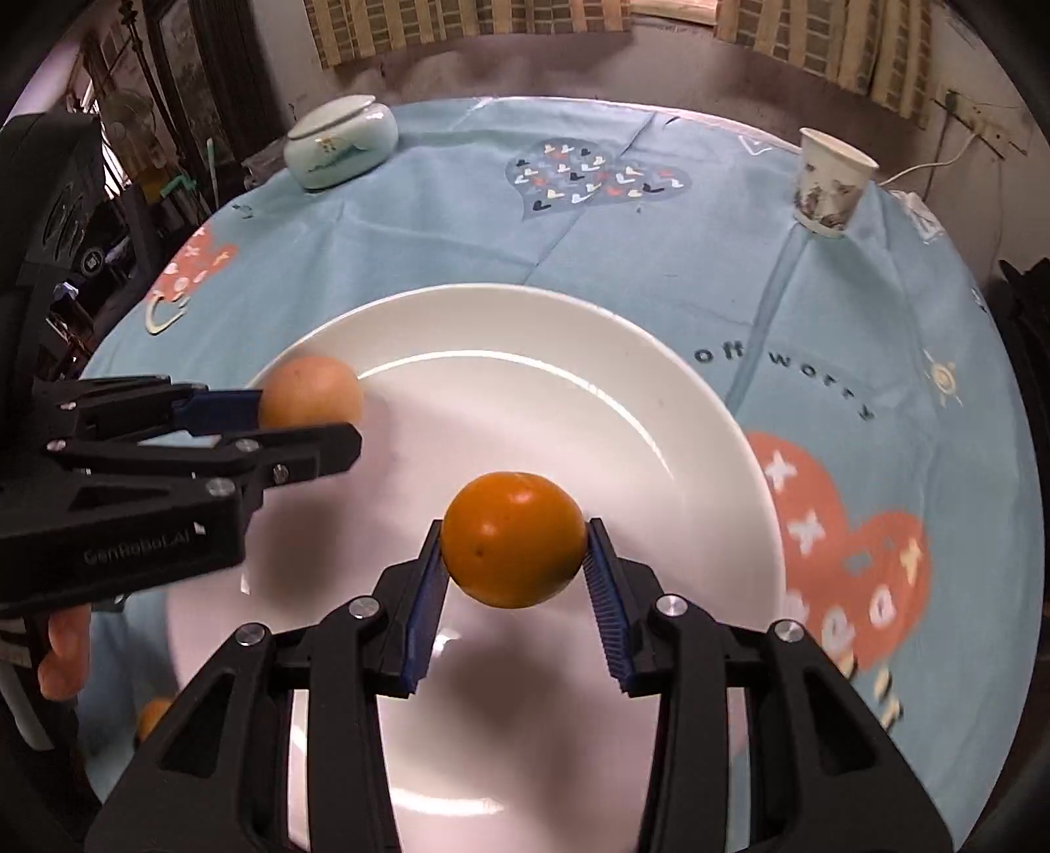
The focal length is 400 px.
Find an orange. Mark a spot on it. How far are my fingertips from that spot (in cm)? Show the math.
Where the fingertips would meet: at (523, 540), depth: about 12.9 cm
Orange: at (512, 531), depth: about 9.3 cm
Ahead = object depth - fingertip depth = 9.3 - 12.9 = -3.6 cm
Right of the fingertips: about -0.3 cm
Down from the fingertips: about -1.2 cm
Straight-line distance = sqrt(ahead^2 + right^2 + down^2) = sqrt((-3.6)^2 + (-0.3)^2 + (-1.2)^2) = 3.8 cm
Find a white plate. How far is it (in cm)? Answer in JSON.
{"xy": [519, 747], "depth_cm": 11.3}
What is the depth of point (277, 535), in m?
0.162
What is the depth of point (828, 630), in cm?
11.8
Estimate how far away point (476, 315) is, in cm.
18.3
